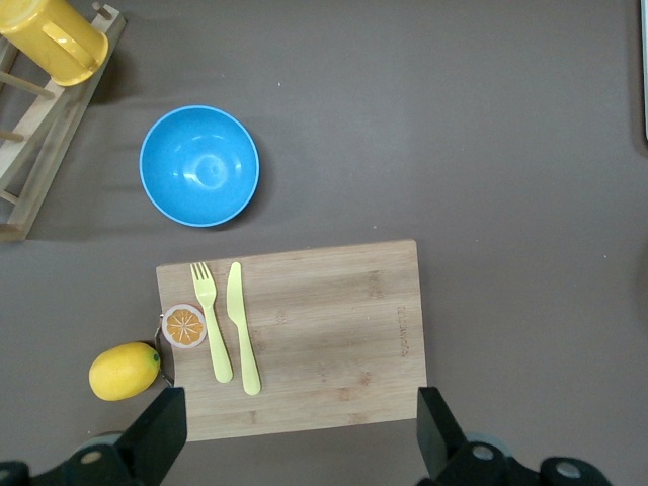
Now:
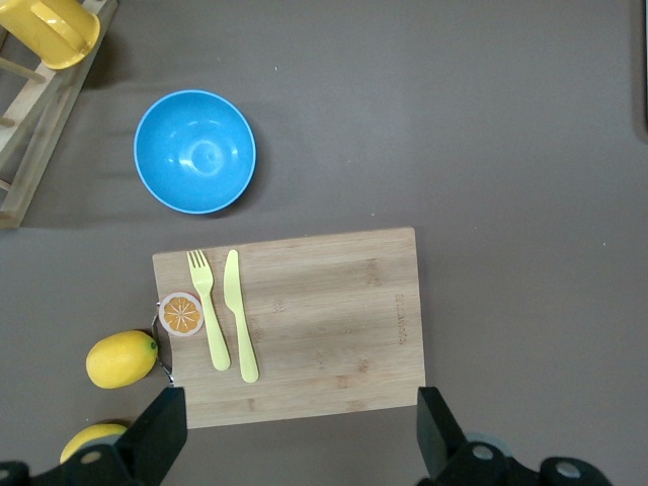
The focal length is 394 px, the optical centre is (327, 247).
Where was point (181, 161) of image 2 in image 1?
[186, 175]
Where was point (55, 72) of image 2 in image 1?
[63, 89]
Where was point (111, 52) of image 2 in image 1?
[119, 68]
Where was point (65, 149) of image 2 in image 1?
[71, 163]
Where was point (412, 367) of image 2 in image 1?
[414, 379]
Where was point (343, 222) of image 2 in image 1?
[345, 234]
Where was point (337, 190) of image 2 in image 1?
[339, 203]
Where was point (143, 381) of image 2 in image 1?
[145, 393]
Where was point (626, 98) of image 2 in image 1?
[624, 113]
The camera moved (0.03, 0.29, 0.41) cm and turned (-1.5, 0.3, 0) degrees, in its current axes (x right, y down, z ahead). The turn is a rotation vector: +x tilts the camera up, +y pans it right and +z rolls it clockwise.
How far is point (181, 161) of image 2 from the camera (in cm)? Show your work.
Match in image 1: (186, 175)
Lens distortion: small
Without the rotation = (186, 175) rotated by (1.5, -0.3, 0) degrees = (183, 164)
Shift in y = 164 - 161 = 3 px, too small to triangulate
Depth by eye ≈ 46.8 cm
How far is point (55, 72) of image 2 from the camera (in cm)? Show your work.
Match in image 1: (63, 89)
Lens distortion: small
Without the rotation = (63, 89) rotated by (1.5, -0.3, 0) degrees = (57, 76)
Shift in y = 76 - 72 = 4 px, too small to triangulate
Depth by eye ≈ 42.4 cm
